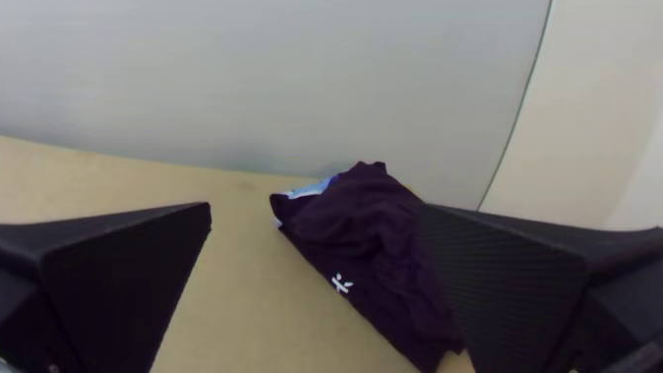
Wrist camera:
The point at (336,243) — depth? 38.8 centimeters
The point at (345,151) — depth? 66.5 centimeters
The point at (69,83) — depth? 45.9 centimeters
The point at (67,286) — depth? 4.5 centimeters
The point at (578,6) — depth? 51.2 centimeters
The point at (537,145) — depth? 69.8 centimeters
